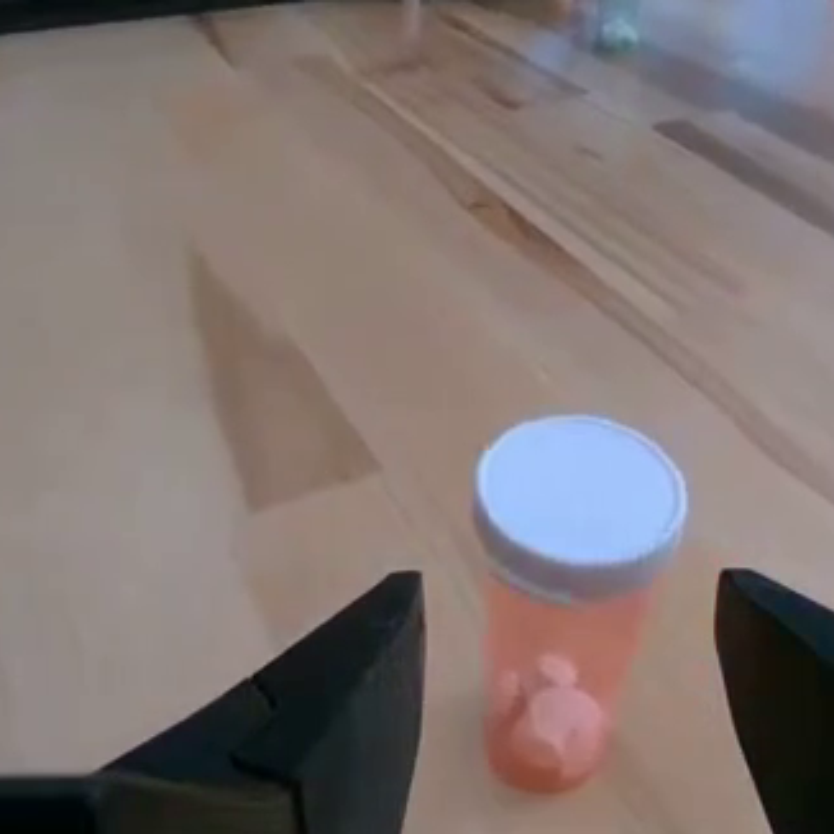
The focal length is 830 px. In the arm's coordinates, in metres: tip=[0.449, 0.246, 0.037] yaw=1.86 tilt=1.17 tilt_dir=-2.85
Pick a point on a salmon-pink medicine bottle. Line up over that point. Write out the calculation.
Salmon-pink medicine bottle: pixel (576, 602)
Where the gripper would land: (583, 599)
Gap right in the image ≈ -0.002 m
Gap up in the image ≈ -0.007 m
Image right, in the arm's axes = (cos(yaw), sin(yaw)) = (cos(1.86), sin(1.86)) = (-0.285, 0.958)
Image up, in the arm's axes = (-sin(yaw), cos(yaw)) = (-0.958, -0.285)
Move = gap right × image right + gap up × image up = -0.002 × (-0.285, 0.958) + (-0.007) × (-0.958, -0.285) = (0.007, 0.000) m
Goal = tip + move = (0.449, 0.246) + (0.007, 0.000) = (0.456, 0.246) m
Length of the move = √(0.007² + 0.000²) = 0.007 m
Lined up already (within 0.02 m)? 0.007 < 0.02, so yes
